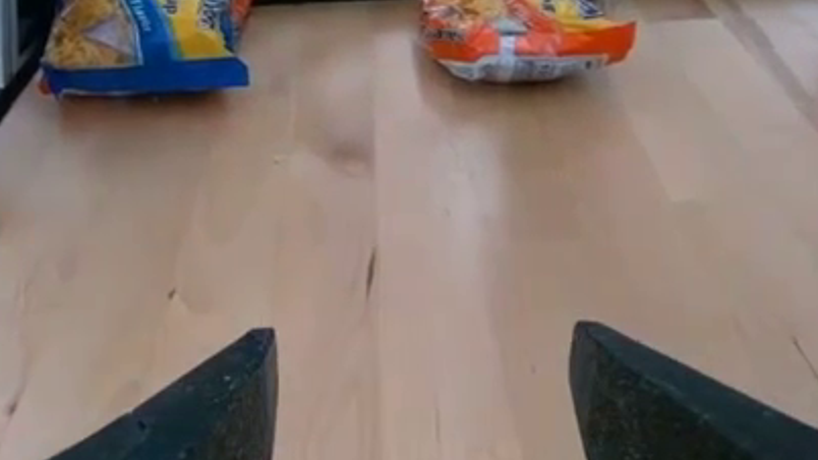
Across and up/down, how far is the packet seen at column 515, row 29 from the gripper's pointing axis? Right by 77 mm, up by 42 mm
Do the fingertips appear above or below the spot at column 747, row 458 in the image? Above
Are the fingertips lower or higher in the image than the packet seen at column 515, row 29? Lower
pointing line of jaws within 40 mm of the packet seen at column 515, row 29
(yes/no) No
